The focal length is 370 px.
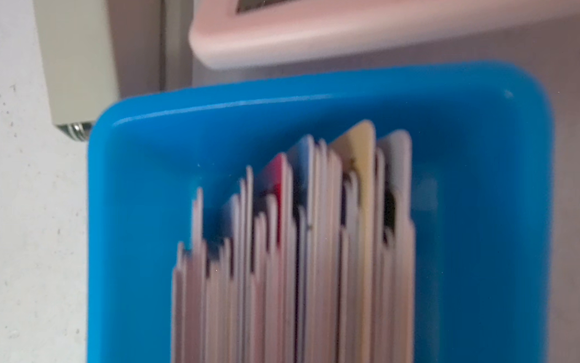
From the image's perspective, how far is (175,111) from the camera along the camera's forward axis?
0.084m

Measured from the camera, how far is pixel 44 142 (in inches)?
5.47

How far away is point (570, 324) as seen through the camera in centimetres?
10.0

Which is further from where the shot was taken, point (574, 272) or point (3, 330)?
point (3, 330)

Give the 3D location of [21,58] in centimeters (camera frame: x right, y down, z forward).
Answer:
(-11.0, -4.6, 14.6)

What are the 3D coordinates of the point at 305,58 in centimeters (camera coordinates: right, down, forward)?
(0.2, -2.3, 8.2)

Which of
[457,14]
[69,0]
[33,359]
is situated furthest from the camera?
[33,359]

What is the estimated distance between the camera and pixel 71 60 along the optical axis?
9.8 centimetres

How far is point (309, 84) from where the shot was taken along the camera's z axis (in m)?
0.081

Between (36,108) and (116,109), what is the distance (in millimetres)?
83

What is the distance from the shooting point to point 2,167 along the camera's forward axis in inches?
5.59

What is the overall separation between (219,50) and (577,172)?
0.308 ft

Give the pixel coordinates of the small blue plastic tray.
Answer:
(488, 261)

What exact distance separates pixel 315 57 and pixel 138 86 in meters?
0.055

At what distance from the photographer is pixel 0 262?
0.447 feet

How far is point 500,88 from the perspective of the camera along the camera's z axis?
0.244ft

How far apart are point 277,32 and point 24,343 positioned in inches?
5.67

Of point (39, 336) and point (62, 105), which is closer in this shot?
point (62, 105)
